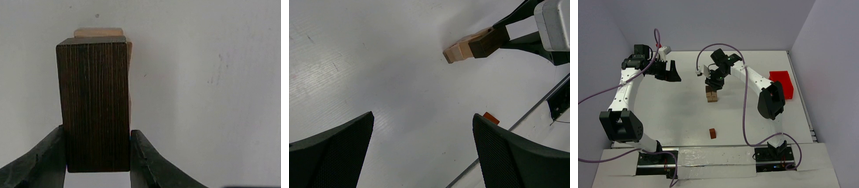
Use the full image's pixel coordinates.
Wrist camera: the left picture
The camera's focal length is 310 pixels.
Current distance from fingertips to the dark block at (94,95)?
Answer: 25 mm
